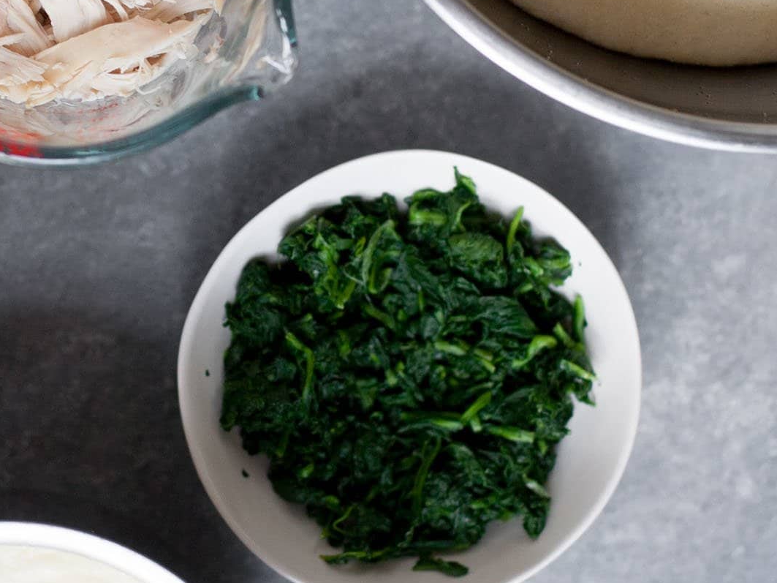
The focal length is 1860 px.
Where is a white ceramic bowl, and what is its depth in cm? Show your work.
Location: (507, 538)
Opposite edges: (188, 442), (637, 344)
Size in the image = sqrt((637 - 188)**2 + (442 - 344)**2) = 460 px
True size ~ 12.5 cm
Distance from the camera = focal length * true size / size in the image = 1860 * 12.5 / 460 = 50.5 cm
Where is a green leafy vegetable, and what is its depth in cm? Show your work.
Location: (406, 374)
Opposite edges: (390, 559), (426, 192)
Size in the image = sqrt((426 - 390)**2 + (559 - 192)**2) = 369 px
True size ~ 10.1 cm
Distance from the camera = focal length * true size / size in the image = 1860 * 10.1 / 369 = 50.9 cm
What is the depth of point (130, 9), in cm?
46.0
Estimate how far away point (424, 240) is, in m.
0.509
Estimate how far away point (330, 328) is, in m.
0.509
